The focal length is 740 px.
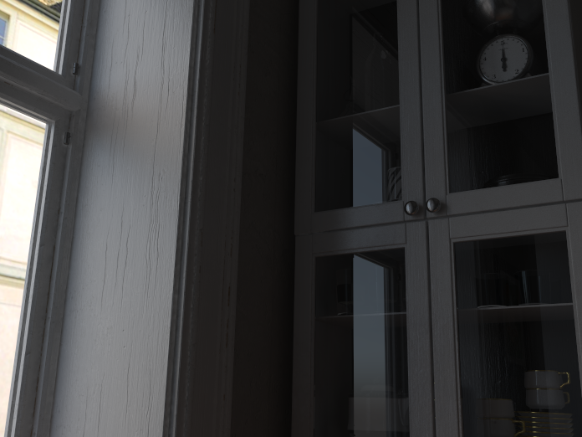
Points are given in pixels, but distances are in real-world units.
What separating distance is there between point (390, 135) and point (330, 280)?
436 mm

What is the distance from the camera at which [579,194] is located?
68.6 inches

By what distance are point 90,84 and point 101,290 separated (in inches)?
24.1

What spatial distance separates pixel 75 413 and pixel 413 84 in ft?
4.03

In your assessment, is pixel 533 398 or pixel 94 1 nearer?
pixel 533 398

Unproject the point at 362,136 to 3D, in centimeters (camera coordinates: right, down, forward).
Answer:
(20, -24, 211)

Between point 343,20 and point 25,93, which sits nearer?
point 25,93

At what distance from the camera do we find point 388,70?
83.1 inches

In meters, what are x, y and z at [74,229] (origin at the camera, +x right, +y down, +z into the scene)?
(-0.58, 0.03, 1.98)

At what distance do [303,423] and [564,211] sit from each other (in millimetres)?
854

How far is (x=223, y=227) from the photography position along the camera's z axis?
1903 mm

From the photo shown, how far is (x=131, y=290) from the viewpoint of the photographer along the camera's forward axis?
182 centimetres

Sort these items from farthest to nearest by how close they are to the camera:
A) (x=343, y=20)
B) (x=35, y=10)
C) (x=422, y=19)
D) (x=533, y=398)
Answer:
(x=35, y=10)
(x=343, y=20)
(x=422, y=19)
(x=533, y=398)

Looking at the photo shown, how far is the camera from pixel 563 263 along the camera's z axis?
174 cm

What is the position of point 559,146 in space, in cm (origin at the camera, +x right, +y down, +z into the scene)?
(65, -17, 179)

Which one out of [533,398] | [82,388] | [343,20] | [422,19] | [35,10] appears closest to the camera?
[533,398]

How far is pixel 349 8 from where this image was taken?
7.34ft

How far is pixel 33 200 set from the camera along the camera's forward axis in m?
6.34

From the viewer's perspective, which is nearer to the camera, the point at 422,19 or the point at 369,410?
the point at 369,410

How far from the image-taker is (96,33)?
214 cm

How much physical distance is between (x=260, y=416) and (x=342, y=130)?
83 centimetres

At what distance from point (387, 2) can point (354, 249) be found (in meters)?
0.74

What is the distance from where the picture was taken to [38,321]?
6.21 feet
